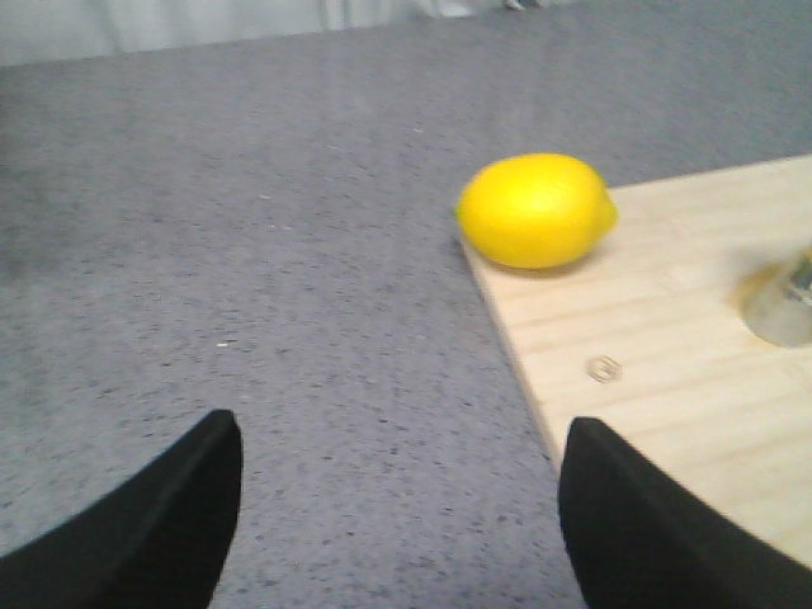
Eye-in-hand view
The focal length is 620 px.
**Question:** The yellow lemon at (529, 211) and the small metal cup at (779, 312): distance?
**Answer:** about 0.141 meters

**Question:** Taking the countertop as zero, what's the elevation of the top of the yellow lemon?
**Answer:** about 0.083 meters

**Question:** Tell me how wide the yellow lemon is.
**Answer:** about 0.082 meters

